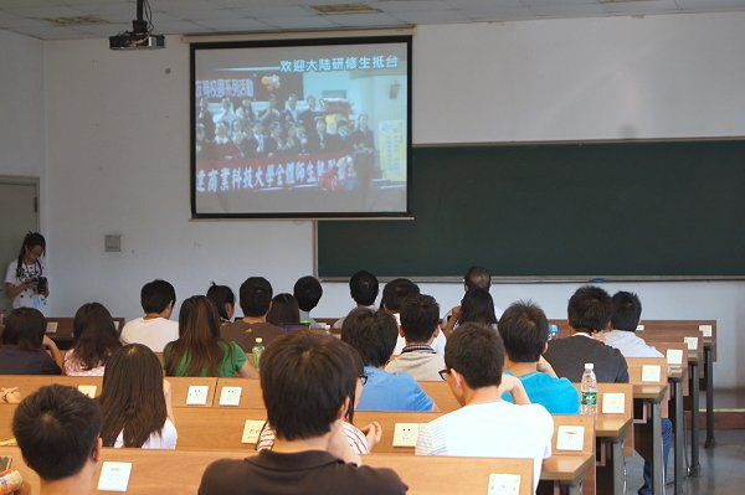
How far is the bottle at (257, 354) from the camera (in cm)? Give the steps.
Endpoints: (261, 337), (254, 366)
Real size ≈ 15.4 cm
Size in the image = sqrt((261 - 254)^2 + (366 - 337)^2) = 30 px
Focal length ≈ 1690 px
Distance from the camera = focal length * real size / size in the image = 1690 * 15.4 / 30 = 867.5 cm
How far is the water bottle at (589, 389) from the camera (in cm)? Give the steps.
Endpoints: (589, 363), (588, 414)
Real size ≈ 20.7 cm
Size in the image = sqrt((589 - 588)^2 + (414 - 363)^2) = 51 px
Distance from the camera = focal length * real size / size in the image = 1690 * 20.7 / 51 = 685.9 cm
